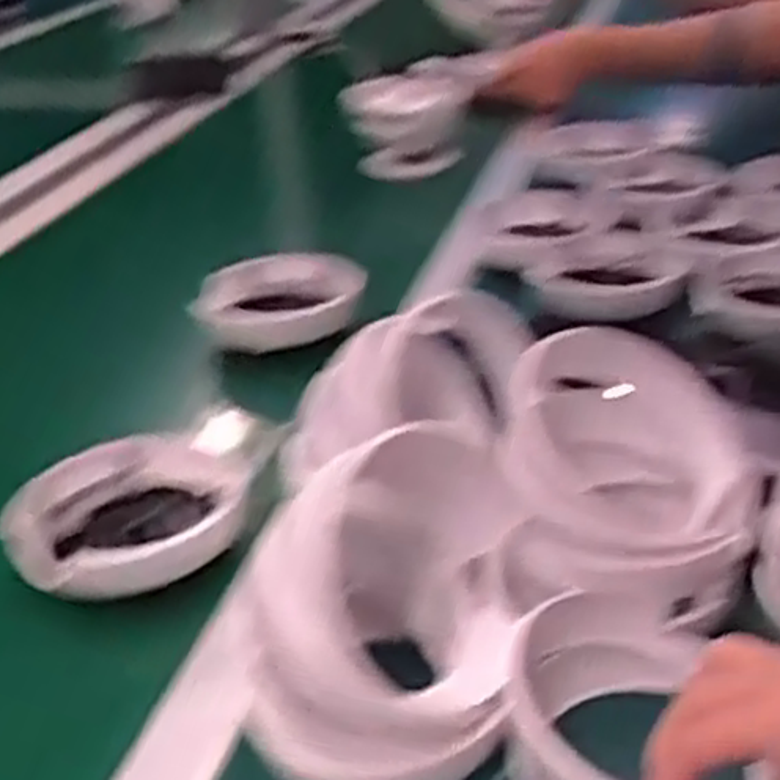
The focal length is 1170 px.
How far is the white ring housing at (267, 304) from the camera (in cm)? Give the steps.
Endpoints: (189, 313), (367, 280)
True size ≈ 13.5 cm
Size in pixels = √((367 − 189)² + (313 − 280)²) = 181 px
Depth = focal length × true size / size in pixels = 1170 × 13.5 / 181 = 87.3 cm
